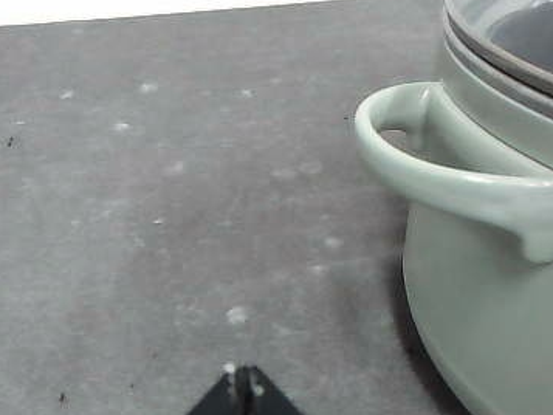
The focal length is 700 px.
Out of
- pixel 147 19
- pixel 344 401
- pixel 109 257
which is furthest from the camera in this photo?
pixel 147 19

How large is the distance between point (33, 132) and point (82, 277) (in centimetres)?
19.2

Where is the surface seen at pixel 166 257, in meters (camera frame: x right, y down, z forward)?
(-0.058, 0.026, 0.366)

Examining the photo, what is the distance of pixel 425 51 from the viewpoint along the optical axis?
2.024 feet

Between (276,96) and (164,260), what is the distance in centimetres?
22.1

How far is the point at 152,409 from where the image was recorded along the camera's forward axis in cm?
27.7

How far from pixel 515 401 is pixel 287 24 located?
0.535 m

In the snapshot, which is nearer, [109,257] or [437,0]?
[109,257]

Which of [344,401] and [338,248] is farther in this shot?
[338,248]

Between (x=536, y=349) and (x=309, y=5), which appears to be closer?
(x=536, y=349)

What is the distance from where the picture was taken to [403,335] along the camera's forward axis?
0.311 meters

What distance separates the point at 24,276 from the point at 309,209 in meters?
0.160

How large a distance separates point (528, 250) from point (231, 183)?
0.865 feet

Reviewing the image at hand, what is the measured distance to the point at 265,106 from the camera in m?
0.532

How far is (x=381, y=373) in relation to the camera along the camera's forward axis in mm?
292

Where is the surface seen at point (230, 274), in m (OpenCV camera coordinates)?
(-0.023, 0.034, 0.353)

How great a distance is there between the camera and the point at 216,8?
2.457 ft

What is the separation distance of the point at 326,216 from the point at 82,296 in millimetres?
141

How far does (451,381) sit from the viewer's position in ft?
0.818

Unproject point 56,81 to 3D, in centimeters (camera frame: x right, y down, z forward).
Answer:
(-18.3, -10.5, 58.6)

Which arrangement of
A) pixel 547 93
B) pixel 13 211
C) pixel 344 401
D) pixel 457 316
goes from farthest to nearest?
pixel 13 211, pixel 344 401, pixel 457 316, pixel 547 93

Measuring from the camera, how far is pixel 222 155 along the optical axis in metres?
0.464

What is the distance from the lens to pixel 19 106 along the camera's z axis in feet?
1.794
